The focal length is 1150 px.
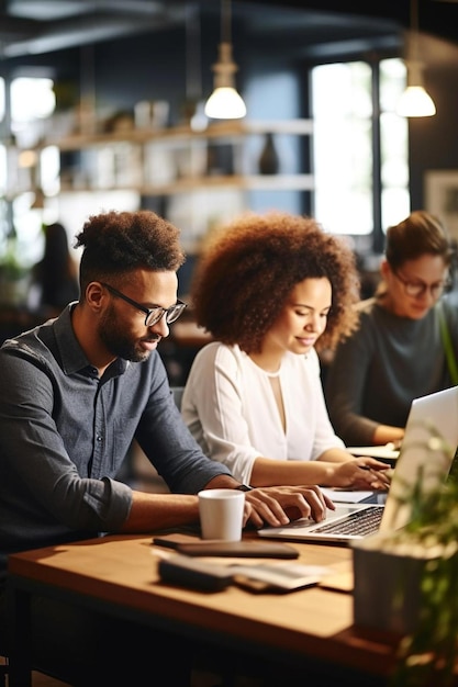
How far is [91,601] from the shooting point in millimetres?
1889

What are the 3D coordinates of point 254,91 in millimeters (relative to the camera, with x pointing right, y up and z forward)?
(225, 2247, 10242)

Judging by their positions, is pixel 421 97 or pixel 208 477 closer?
pixel 208 477

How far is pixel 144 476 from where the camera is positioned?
25.0 feet

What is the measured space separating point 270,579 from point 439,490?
459 millimetres

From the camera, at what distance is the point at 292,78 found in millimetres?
10422

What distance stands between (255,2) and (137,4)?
4610 millimetres

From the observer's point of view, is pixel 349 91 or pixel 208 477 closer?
pixel 208 477

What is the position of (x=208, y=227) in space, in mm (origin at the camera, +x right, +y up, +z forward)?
(-179, 995, 9867)

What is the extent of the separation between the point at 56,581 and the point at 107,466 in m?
0.65

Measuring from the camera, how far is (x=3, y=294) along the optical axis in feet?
35.6

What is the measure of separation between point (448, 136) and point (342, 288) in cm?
417

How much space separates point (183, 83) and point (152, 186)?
1.21 metres

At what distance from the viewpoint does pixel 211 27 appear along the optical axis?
10609 millimetres

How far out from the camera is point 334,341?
346cm

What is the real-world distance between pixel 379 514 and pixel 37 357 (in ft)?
2.62

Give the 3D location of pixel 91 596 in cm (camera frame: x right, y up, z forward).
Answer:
(-23, -42, 189)

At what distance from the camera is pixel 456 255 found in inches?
249

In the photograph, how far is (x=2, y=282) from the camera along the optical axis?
10953 mm

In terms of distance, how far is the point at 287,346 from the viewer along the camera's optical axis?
125 inches

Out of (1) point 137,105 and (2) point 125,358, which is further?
(1) point 137,105

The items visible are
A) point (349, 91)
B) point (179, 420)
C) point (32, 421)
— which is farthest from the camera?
point (349, 91)

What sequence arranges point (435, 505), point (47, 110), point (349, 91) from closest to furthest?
point (435, 505), point (349, 91), point (47, 110)
